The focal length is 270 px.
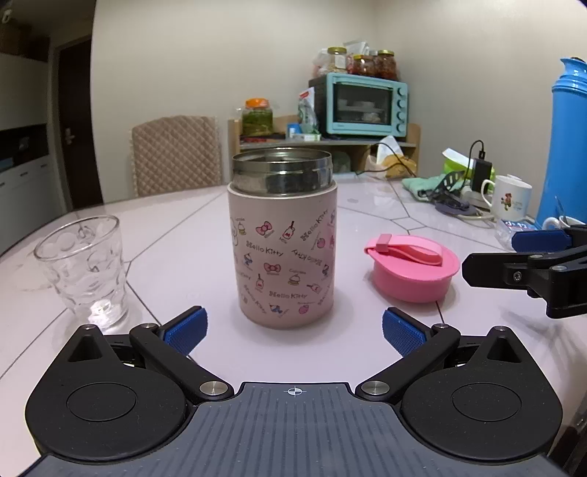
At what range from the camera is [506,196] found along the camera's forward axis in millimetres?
371

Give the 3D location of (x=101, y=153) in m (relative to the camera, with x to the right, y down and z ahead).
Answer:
(-0.971, -0.442, 1.077)

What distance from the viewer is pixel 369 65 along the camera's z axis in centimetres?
105.4

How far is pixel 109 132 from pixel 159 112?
28.2cm

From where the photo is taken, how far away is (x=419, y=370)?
0.067 m

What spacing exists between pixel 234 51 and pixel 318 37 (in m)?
0.446

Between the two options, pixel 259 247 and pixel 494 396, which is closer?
pixel 494 396

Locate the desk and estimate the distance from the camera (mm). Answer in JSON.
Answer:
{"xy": [176, 235], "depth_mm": 372}

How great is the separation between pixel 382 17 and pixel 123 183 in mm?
1658

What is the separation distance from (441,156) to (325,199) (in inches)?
43.65

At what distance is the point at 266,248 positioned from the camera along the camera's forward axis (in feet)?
0.595

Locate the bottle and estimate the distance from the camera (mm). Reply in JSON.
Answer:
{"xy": [284, 241], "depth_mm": 177}

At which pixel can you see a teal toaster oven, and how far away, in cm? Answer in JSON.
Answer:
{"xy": [361, 104], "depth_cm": 114.1}

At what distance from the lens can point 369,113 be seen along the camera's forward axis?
1.166 metres

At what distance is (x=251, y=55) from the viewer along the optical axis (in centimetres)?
110.4

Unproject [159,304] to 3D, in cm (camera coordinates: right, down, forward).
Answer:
(-12.7, 5.8, 23.2)

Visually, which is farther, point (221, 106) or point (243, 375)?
point (221, 106)

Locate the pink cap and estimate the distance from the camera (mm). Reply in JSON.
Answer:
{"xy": [412, 265], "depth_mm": 231}

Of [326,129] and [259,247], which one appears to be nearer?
[259,247]

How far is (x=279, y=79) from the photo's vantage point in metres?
1.187

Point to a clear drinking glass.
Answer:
(86, 265)

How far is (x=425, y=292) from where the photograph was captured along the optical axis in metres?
0.215
